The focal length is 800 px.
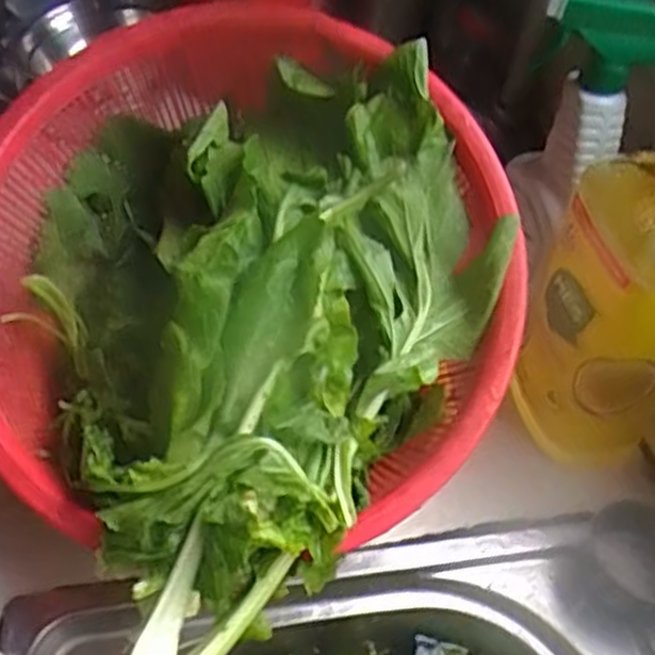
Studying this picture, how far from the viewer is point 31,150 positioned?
1.654 ft

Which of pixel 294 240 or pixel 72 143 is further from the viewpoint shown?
pixel 72 143

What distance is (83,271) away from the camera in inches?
21.90

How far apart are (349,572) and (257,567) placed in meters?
0.143

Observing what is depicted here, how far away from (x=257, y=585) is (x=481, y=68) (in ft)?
2.224

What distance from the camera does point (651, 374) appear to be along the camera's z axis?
1.729 ft

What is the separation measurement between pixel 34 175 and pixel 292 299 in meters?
0.202

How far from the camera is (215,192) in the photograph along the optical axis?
0.484 metres

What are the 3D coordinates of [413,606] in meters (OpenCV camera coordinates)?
(0.058, 0.189, 0.536)

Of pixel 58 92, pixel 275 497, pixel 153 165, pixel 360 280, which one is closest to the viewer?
pixel 275 497

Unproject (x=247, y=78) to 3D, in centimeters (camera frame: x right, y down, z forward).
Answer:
(-5.3, -16.4, 53.0)

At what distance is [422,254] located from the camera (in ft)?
1.512

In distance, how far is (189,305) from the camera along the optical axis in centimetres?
41.2

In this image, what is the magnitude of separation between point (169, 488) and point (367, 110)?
258 millimetres

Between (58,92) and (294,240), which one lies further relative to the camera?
(58,92)

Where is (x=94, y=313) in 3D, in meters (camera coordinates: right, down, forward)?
(-0.151, -0.009, 0.512)

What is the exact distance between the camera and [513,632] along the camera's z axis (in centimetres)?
53.3

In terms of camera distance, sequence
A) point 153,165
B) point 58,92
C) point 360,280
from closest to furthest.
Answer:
point 360,280 < point 58,92 < point 153,165

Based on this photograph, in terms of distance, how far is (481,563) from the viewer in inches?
21.52

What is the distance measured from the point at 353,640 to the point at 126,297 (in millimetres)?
281

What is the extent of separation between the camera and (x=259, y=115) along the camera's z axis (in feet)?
1.810

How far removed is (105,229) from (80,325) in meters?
0.095

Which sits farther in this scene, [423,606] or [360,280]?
[423,606]
